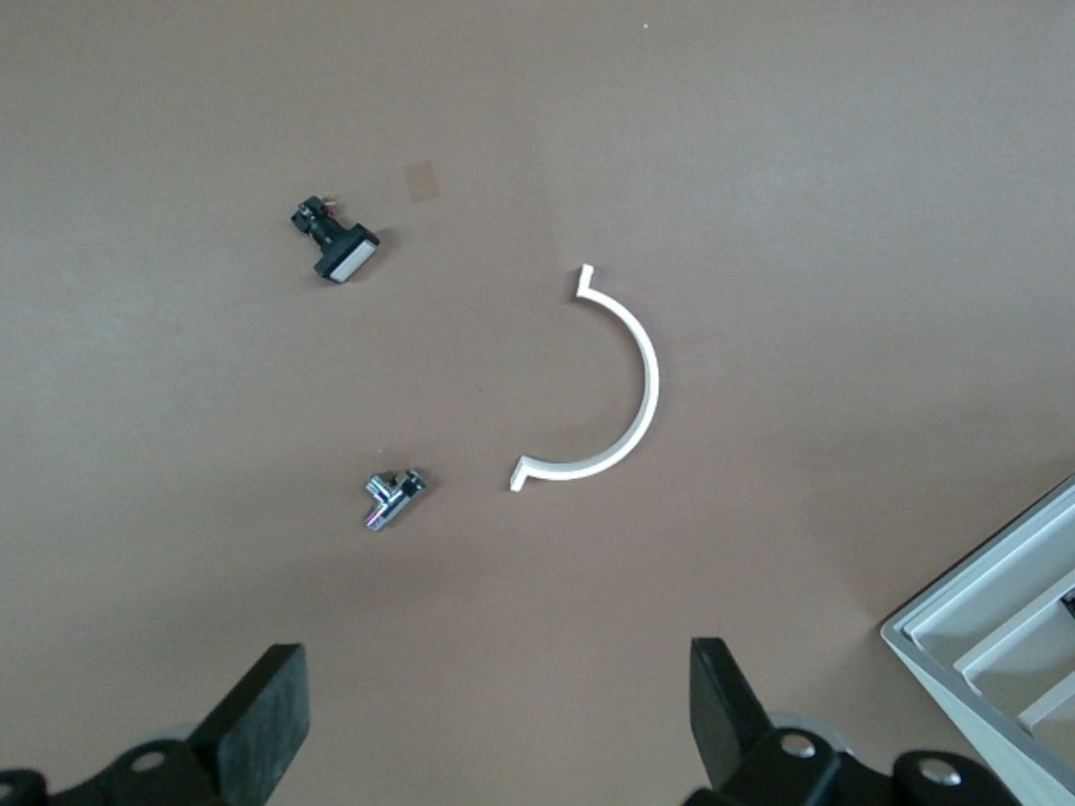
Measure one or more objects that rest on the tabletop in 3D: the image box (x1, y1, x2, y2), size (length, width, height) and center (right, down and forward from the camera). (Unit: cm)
1. white curved plastic part: [511, 264, 660, 492], [19.1, 9.5, 1.9], [5.1, -0.8, 54.1] cm

